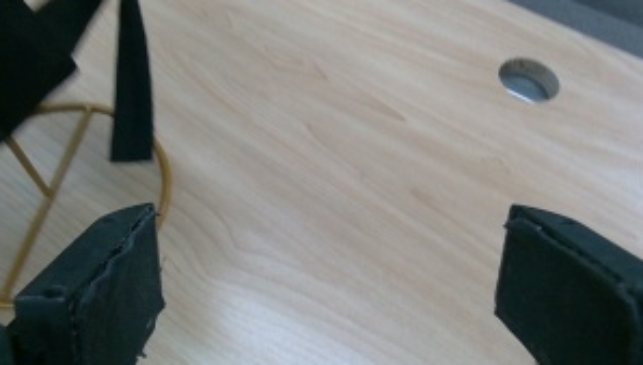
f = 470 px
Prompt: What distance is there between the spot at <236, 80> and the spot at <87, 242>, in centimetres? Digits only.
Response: 31.2

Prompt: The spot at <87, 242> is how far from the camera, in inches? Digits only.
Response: 3.0

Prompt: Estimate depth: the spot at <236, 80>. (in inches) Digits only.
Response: 14.6

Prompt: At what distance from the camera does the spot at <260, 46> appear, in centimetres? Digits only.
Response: 39.5

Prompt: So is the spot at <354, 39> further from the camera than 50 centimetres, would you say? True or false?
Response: false

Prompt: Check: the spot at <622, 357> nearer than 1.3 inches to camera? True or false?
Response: false

